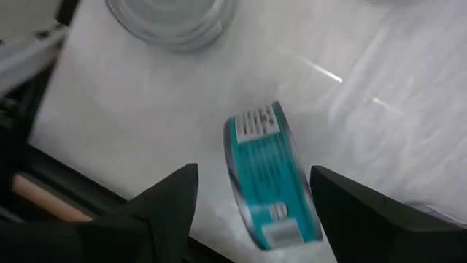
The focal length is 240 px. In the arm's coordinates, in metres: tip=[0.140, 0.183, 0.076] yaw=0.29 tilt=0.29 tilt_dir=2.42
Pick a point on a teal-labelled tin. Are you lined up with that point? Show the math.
Teal-labelled tin: at (270, 175)
Spot straight below the gripper: (257, 172)
Gap right in the picture ≈ 0.006 m
Gap up in the picture ≈ 0.000 m
Picture right, in the arm's axes = (cos(yaw), sin(yaw)) = (cos(0.29), sin(0.29)) = (0.958, 0.286)
Picture up, in the arm's axes = (-sin(yaw), cos(yaw)) = (-0.286, 0.958)
Move = gap right · picture right + gap up · picture up = 0.006 · (0.958, 0.286) + 0.000 · (-0.286, 0.958) = (0.006, 0.002) m
Goal = tip + move = (0.140, 0.183) + (0.006, 0.002) = (0.146, 0.185) m
Distance to move = √(0.006² + 0.002²) = 0.006 m
Lined up (within 0.02 m)? 0.006 < 0.02, so yes
